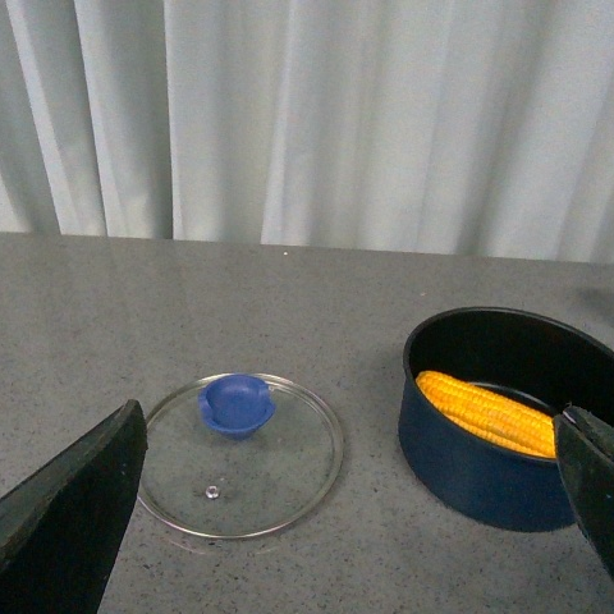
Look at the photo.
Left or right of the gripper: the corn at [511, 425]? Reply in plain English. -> Right, as far as I can tell.
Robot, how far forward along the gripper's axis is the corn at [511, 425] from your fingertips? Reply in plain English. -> Looks like 19.8 centimeters.
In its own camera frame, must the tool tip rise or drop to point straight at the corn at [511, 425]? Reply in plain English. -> I'd say down.
